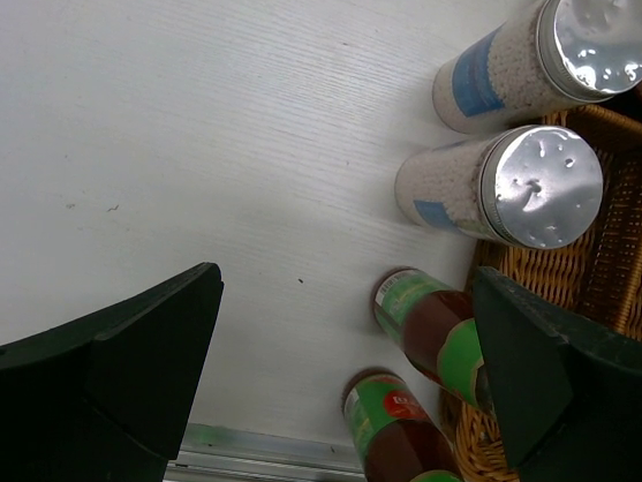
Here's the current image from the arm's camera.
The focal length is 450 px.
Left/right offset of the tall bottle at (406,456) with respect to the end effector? 1.2 inches to the right, roughly.
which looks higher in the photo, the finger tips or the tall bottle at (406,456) The finger tips are higher in the photo.
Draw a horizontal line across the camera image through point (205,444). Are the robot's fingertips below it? No.
